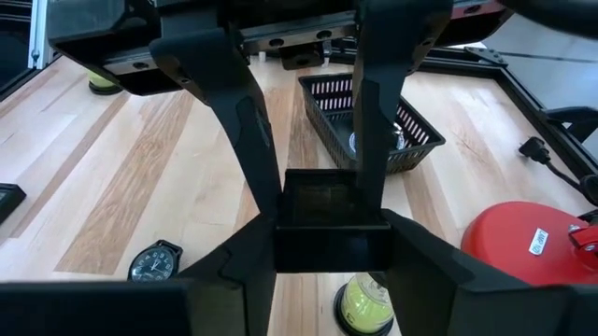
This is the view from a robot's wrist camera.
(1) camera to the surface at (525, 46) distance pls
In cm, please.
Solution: 297.8 centimeters
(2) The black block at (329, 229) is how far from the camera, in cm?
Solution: 9.1 centimeters
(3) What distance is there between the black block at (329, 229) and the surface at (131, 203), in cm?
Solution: 26.2 centimeters
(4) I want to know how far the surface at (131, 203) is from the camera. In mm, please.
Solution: 291 millimeters
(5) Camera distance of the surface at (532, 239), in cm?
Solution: 26.8 centimeters
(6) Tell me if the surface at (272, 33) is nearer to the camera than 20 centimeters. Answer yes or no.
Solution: Yes
